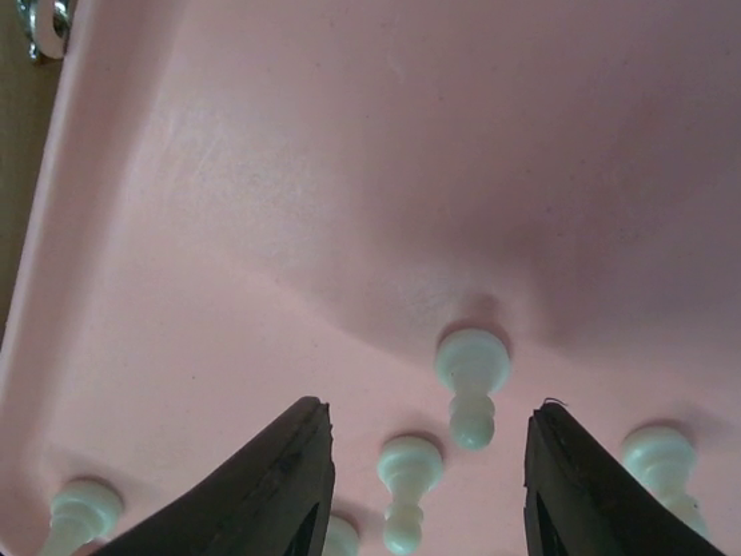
- Which way should the end effector shift to line up with the pink tray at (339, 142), left or right?
= left
- Tell me the along-axis distance from the gripper's tips to the white pawn at (473, 360). [inches] Leave out the unit.
= 0.6
- How far does the pink tray lie from the point of view of this shot in inches? Leave out the unit.
= 3.7
- Estimate the sideways and vertical offset of the white pawn at (473, 360) from the gripper's line of sight. [inches]
= right by 0.3, up by 0.2
- vertical offset of the pink tray from the tool axis in the end effector's frame in inches?
= up by 1.9
